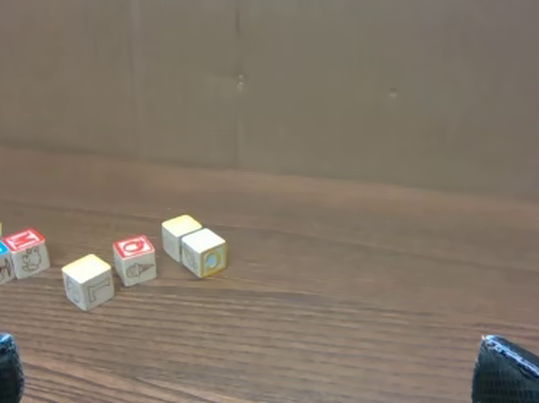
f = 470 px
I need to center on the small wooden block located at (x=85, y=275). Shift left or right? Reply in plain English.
My answer: left.
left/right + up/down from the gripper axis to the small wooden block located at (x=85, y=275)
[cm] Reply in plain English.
It's 13.0 centimetres left and 15.0 centimetres down in the gripper's frame.
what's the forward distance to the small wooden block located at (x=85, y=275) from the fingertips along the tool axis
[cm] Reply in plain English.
Looks like 24.3 centimetres.
